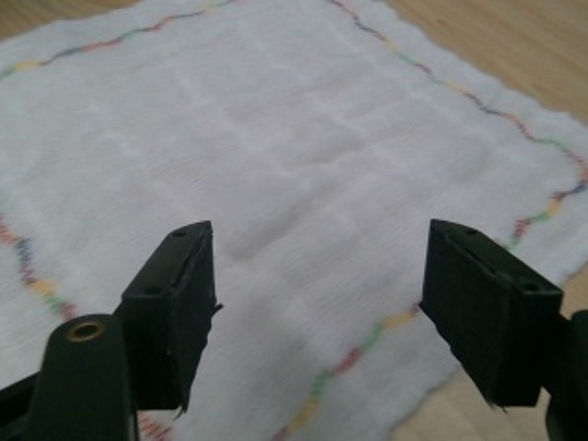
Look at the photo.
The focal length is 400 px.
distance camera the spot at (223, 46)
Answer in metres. 0.233 m.
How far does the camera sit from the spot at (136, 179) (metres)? 0.179 m.
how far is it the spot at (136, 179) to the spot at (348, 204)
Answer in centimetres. The distance is about 9.6 cm.
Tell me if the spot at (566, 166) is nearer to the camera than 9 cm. No.
